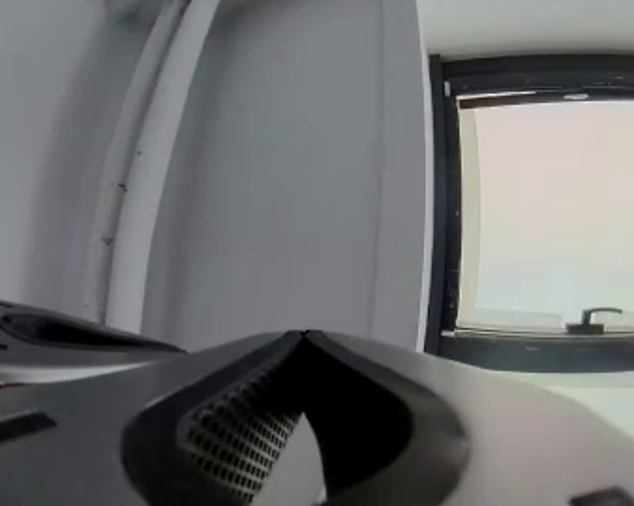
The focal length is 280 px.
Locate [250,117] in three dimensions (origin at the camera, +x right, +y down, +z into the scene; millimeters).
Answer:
(-197, -393, 747)

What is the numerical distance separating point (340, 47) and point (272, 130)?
29.4 centimetres

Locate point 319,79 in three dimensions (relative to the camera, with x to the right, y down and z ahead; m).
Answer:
(0.009, -0.452, 0.649)

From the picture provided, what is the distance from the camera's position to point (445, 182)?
0.75m

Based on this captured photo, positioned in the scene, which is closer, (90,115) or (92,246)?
(92,246)

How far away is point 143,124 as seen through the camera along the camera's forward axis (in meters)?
0.61

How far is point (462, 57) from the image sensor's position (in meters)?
0.72

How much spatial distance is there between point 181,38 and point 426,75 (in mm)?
687

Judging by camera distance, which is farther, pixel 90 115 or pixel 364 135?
pixel 90 115

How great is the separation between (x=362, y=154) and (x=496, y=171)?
0.47 m

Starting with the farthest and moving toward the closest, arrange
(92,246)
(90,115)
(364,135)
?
(90,115)
(92,246)
(364,135)

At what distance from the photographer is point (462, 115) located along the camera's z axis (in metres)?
0.78

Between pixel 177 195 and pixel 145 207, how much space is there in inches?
10.67

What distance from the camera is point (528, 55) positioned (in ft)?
2.08

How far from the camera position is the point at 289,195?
26.64 inches

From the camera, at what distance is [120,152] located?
0.66m

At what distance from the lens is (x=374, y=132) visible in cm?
58.3
